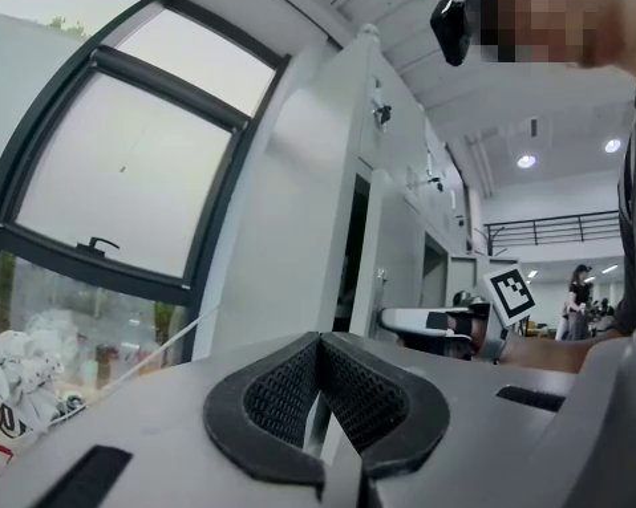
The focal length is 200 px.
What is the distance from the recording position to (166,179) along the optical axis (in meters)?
0.699

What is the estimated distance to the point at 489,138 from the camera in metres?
3.338

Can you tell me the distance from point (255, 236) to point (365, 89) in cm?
40.9

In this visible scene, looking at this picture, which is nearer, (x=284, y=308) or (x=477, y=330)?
(x=477, y=330)

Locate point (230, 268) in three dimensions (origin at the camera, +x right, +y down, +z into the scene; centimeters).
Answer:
(-24.8, 4.4, 54.7)

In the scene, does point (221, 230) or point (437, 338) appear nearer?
point (437, 338)

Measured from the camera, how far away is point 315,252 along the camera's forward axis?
0.279 meters

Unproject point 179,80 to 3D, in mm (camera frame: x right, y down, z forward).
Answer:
(-645, -798, 633)

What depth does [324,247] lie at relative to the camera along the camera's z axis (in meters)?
0.267

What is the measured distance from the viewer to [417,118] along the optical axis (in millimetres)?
528

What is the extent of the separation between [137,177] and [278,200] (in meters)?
0.706

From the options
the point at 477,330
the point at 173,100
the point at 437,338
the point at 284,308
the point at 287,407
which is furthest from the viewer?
the point at 173,100

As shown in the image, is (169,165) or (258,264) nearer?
(258,264)

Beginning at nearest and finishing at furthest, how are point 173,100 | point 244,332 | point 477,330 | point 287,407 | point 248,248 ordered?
point 287,407 < point 477,330 < point 244,332 < point 248,248 < point 173,100

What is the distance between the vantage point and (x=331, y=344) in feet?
0.322

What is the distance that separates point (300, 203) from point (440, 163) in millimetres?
615

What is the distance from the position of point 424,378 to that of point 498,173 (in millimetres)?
6741

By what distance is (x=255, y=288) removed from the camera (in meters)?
0.394

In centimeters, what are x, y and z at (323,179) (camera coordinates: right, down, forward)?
(0.9, -12.0, 31.2)

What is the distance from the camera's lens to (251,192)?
0.583 metres

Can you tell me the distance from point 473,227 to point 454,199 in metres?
5.505

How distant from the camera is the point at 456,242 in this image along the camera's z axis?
0.712 meters

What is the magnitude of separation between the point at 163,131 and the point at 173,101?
17.1 centimetres
